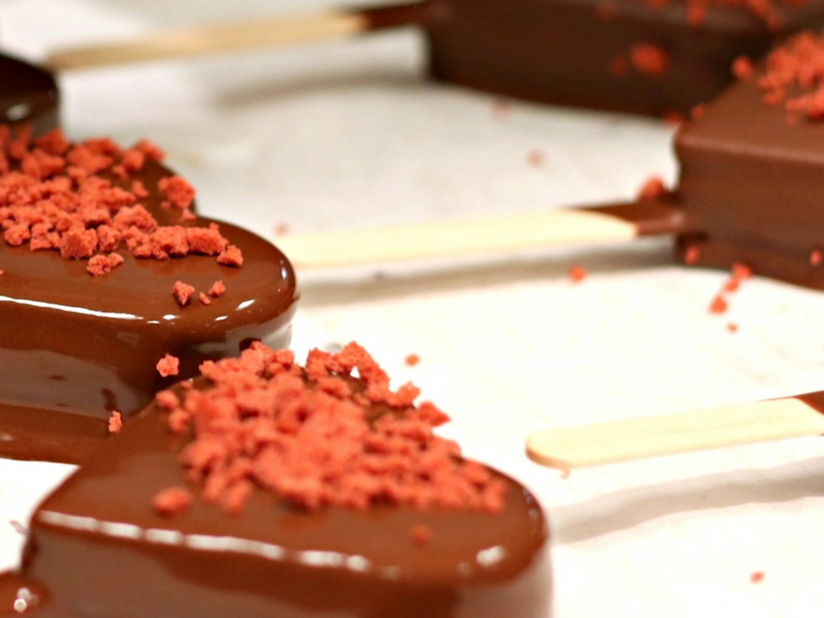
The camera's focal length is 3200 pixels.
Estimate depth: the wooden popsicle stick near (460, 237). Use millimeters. about 470 mm
